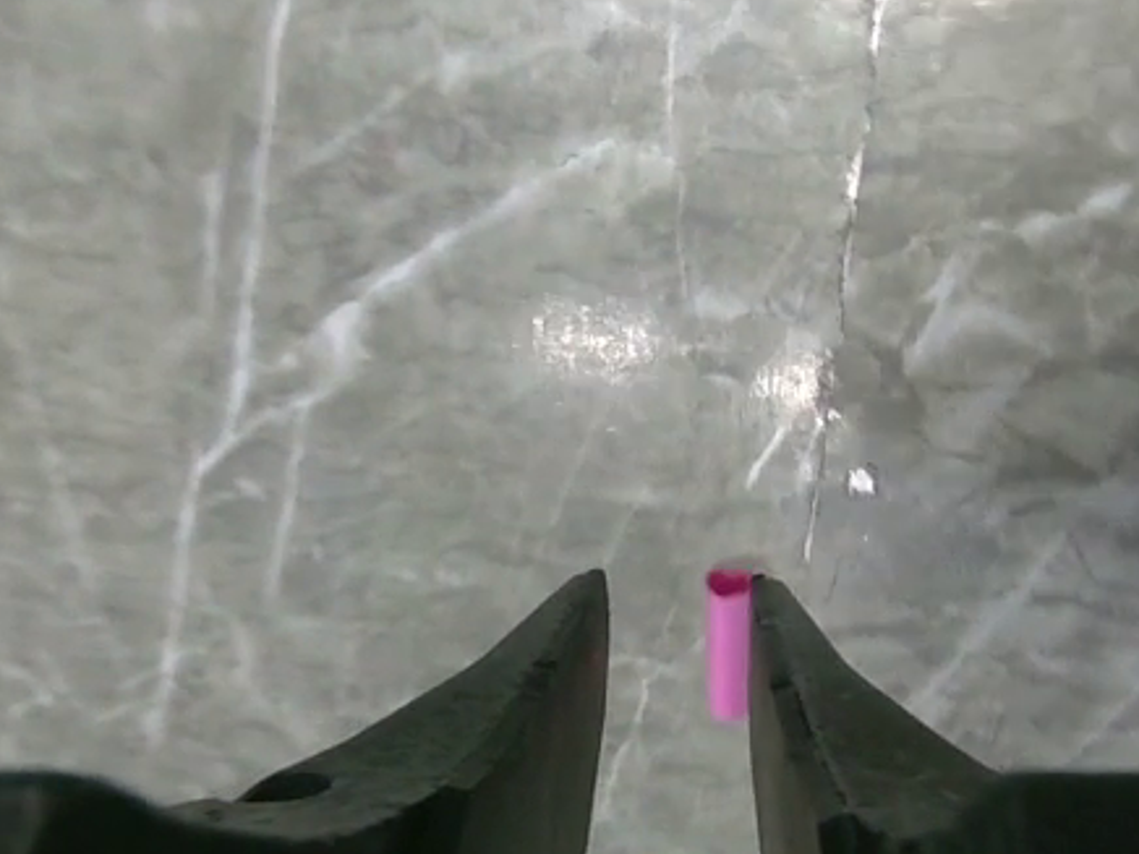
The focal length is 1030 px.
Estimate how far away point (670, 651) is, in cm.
22.8
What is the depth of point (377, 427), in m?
0.24
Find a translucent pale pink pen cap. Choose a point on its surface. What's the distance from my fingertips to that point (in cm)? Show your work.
Where the fingertips would meet: pixel (671, 602), depth ≈ 14.9 cm
Translucent pale pink pen cap: pixel (727, 586), depth ≈ 21.1 cm
Forward = object depth − fingertip depth = 21.1 − 14.9 = 6.2 cm
Right of the fingertips ≈ 0.9 cm
Down from the fingertips ≈ 0.4 cm
Straight-line distance = √(forward² + right² + down²) = √(6.2² + 0.9² + 0.4²) = 6.3 cm
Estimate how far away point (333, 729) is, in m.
0.28
